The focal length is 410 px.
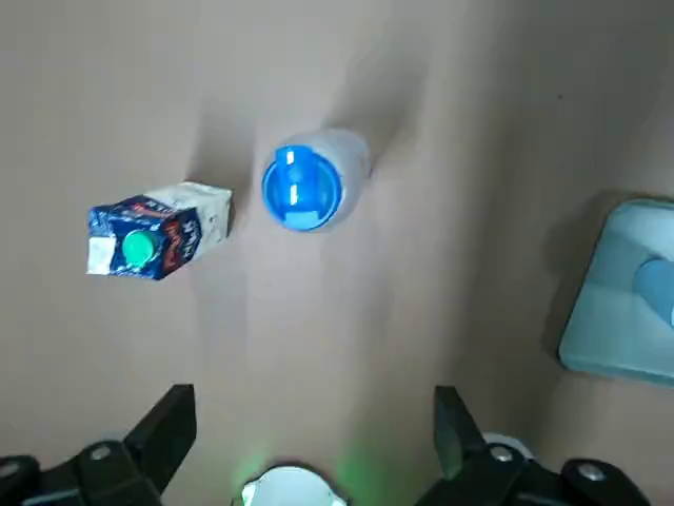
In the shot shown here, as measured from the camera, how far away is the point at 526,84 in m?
0.493

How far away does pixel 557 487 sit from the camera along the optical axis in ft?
0.300

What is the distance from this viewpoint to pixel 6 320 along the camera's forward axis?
2.297ft

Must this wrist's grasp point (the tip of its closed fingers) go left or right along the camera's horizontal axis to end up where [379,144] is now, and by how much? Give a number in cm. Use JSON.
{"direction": "right", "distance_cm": 6.2}

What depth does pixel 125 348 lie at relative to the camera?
68.9 cm

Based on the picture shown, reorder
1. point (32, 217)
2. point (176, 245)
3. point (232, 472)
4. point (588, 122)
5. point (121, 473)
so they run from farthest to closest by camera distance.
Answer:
point (232, 472) > point (32, 217) > point (588, 122) > point (176, 245) > point (121, 473)

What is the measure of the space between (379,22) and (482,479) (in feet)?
1.716

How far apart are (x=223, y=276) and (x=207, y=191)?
0.469ft

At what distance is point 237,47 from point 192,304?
0.378 meters

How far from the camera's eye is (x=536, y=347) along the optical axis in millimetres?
601

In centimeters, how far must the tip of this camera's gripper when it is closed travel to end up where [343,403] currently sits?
55.0

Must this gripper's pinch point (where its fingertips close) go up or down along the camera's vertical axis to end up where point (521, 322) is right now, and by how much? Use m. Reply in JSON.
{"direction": "down", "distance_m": 0.041}

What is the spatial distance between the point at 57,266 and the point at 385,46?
0.600 metres

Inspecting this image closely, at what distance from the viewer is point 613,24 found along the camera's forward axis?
0.463 meters

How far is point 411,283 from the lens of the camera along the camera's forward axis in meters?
0.592

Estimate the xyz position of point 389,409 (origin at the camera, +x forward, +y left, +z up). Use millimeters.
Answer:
(666, -82, -246)

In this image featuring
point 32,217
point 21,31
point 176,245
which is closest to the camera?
point 176,245

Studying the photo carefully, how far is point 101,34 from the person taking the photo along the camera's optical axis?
53.1 cm

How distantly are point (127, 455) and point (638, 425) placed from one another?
762mm

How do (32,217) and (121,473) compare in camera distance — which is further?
(32,217)

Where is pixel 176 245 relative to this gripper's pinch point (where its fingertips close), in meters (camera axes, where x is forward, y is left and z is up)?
(0.308, 0.177, 0.066)

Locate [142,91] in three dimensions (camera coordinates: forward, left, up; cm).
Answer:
(54.9, 26.6, 22.7)

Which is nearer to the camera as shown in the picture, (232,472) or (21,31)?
(21,31)

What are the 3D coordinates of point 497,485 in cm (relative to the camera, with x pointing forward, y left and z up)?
(8.4, -3.3, -4.7)

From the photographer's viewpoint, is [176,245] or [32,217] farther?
[32,217]

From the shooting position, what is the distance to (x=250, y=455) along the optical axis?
28.88 inches

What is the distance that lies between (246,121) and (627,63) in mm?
468
